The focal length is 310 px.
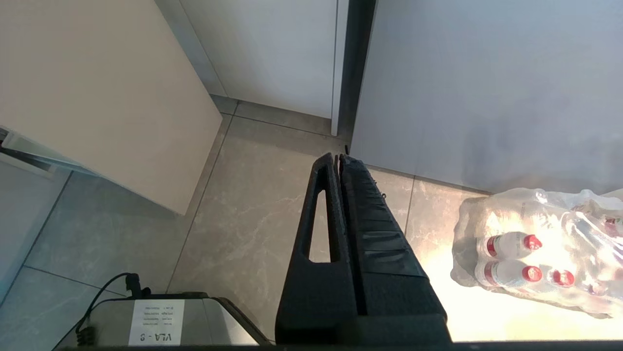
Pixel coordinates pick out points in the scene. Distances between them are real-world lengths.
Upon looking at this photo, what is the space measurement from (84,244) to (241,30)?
0.73 m

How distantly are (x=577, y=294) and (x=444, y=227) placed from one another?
0.973ft

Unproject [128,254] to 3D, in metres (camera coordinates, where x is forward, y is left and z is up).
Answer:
(0.854, 0.502, -0.219)

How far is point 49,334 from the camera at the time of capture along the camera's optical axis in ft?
2.68

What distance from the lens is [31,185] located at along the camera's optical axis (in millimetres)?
788

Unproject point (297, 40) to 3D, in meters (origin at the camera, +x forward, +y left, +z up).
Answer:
(0.615, 0.028, 0.262)

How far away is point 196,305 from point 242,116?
1.828 ft

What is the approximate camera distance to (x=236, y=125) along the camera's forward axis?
94.5 cm

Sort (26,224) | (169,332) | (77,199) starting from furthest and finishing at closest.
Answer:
(77,199) → (26,224) → (169,332)

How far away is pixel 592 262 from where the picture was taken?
0.63 metres

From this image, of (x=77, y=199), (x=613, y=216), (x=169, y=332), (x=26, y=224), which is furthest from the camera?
(x=77, y=199)

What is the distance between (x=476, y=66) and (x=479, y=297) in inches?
23.42

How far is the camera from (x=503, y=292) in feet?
2.51

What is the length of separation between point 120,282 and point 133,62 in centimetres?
61.0

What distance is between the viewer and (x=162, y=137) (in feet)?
2.14

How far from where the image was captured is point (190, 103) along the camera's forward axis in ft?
2.38

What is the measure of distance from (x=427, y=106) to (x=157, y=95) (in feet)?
1.67

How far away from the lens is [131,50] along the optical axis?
514 mm

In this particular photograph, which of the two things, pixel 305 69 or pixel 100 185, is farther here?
pixel 100 185

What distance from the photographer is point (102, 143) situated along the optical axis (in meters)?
0.50

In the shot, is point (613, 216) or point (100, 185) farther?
point (100, 185)

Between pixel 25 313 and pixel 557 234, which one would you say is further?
pixel 25 313

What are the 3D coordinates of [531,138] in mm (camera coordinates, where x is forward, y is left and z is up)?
(570, -404, 66)
